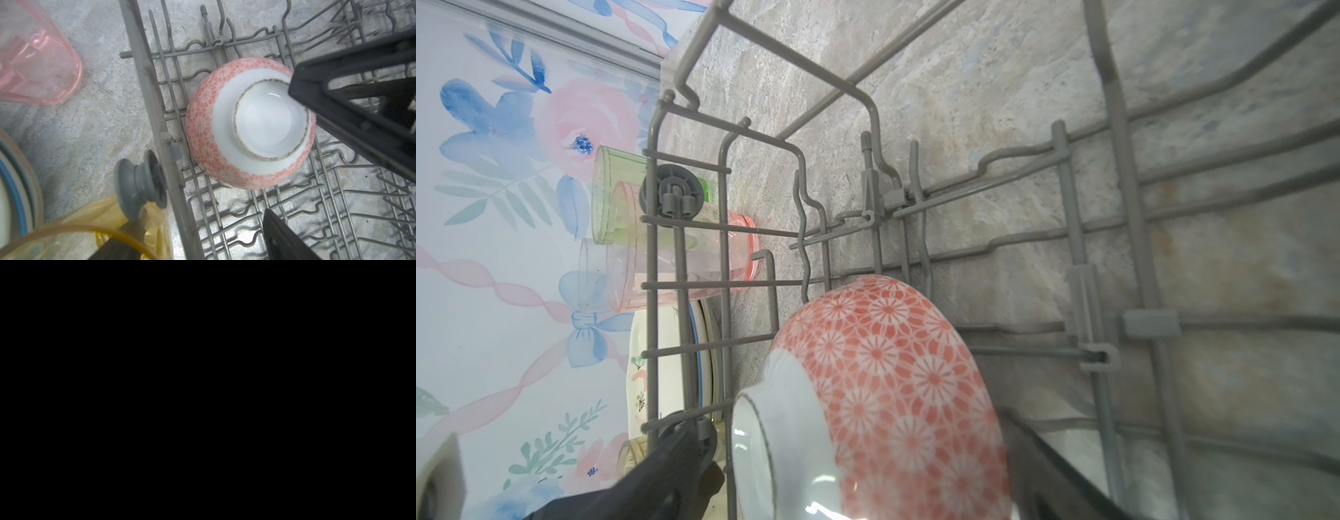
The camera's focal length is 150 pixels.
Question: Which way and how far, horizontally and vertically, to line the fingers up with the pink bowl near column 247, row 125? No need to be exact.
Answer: 28 mm right and 50 mm up in the tool frame.

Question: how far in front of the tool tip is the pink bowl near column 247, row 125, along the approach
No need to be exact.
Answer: Approx. 23 mm.

